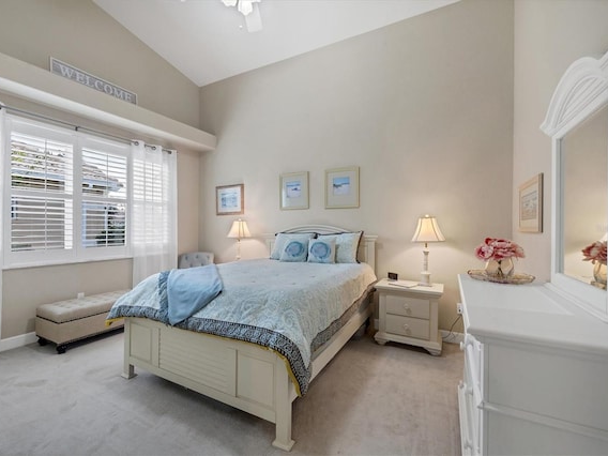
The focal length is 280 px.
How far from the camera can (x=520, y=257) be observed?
5.30ft

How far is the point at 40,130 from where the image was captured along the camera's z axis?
2925 mm

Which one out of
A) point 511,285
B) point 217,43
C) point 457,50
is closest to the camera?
point 511,285

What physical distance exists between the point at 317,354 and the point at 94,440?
53.9 inches

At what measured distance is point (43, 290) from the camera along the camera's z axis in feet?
9.67

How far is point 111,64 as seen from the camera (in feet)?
11.5

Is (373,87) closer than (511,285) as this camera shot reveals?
No

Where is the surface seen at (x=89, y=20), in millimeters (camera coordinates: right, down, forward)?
(-2572, -2479, 3264)

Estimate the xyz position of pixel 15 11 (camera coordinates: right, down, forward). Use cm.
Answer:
(-287, -215, 268)

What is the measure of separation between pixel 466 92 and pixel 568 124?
2000 millimetres

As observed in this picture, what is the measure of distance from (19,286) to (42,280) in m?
0.18

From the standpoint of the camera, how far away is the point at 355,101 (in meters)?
3.54

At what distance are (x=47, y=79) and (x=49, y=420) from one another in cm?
299

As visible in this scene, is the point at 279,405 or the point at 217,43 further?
the point at 217,43

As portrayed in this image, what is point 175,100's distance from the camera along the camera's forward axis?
4.36m

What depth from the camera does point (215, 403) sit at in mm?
1921

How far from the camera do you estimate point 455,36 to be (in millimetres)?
3053

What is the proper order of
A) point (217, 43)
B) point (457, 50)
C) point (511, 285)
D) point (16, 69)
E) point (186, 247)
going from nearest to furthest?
1. point (511, 285)
2. point (16, 69)
3. point (457, 50)
4. point (217, 43)
5. point (186, 247)

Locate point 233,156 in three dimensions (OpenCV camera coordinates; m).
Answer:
(-1.13, -1.14, 4.47)

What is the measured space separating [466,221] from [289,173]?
2.22 m

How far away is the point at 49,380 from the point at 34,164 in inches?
87.0

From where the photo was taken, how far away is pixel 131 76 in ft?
12.2

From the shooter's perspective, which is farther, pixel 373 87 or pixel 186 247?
pixel 186 247
